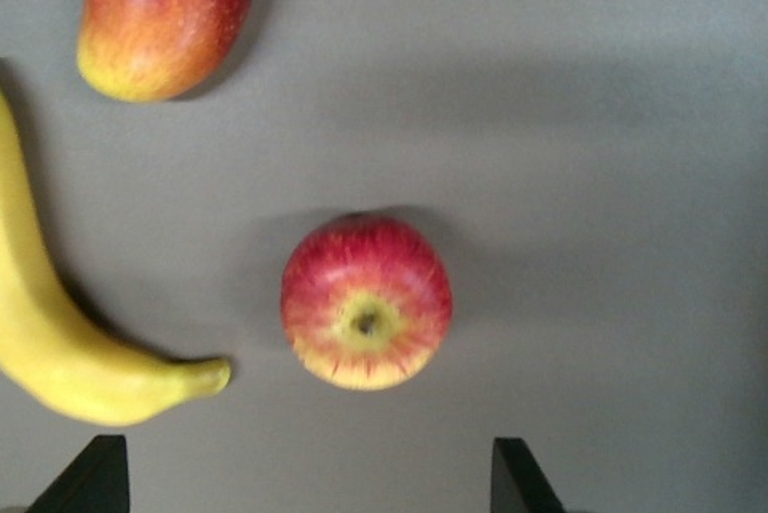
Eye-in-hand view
Question: To crop this photo so the apple @ x=368, y=302 is cut out but the curved yellow banana @ x=8, y=277 stays in, which side should be trimmed: right or left? Answer in JSON.
Answer: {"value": "right"}

Question: If the camera pans left, does the curved yellow banana @ x=8, y=277 leave the frame later or earlier than whatever is at the centre right now? Answer in JSON.
Answer: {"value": "later"}

